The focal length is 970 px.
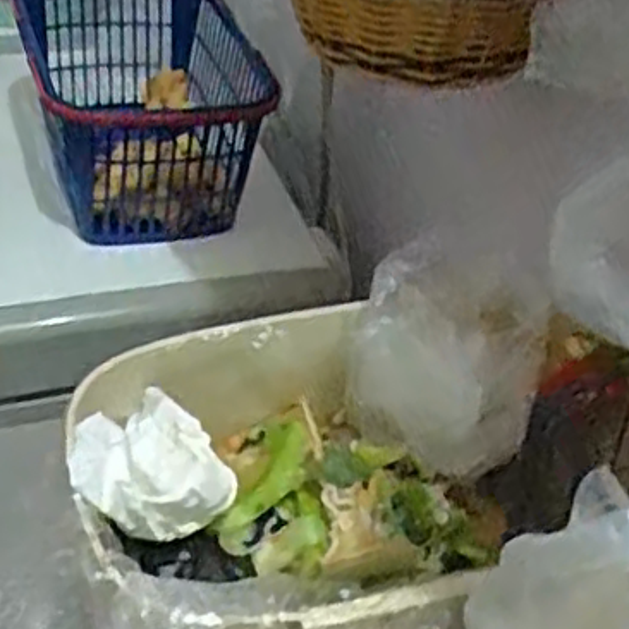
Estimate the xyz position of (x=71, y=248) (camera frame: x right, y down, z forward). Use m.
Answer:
(-0.164, -0.044, 0.655)

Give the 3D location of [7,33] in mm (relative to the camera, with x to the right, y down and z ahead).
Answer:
(-276, -252, 882)

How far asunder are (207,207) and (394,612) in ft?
1.342

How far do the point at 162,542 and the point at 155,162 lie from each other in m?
0.324

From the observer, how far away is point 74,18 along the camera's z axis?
79.1 centimetres

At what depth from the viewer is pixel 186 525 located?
1.250 feet

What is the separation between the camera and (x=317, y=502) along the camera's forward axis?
15.84 inches

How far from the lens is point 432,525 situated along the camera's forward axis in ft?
1.353

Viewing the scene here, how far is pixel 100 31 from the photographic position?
804mm

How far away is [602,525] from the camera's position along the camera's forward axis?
22.7cm

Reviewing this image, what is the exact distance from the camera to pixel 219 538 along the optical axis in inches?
15.53

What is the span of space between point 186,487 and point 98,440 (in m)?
0.039

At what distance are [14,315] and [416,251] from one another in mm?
289

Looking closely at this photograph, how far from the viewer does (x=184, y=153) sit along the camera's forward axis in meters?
0.638

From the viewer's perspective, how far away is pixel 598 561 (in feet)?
0.734

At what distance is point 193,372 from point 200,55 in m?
0.419

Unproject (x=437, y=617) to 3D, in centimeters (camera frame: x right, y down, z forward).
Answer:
(4.2, 10.5, 33.2)

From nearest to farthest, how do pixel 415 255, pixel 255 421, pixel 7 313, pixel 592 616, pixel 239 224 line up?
pixel 592 616 < pixel 415 255 < pixel 255 421 < pixel 7 313 < pixel 239 224

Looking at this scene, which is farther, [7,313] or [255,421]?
[7,313]

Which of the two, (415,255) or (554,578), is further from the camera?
(415,255)

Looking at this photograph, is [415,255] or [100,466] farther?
[415,255]

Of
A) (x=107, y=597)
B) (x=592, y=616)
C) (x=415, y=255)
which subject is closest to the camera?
(x=592, y=616)

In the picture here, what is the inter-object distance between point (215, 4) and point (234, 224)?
0.623ft
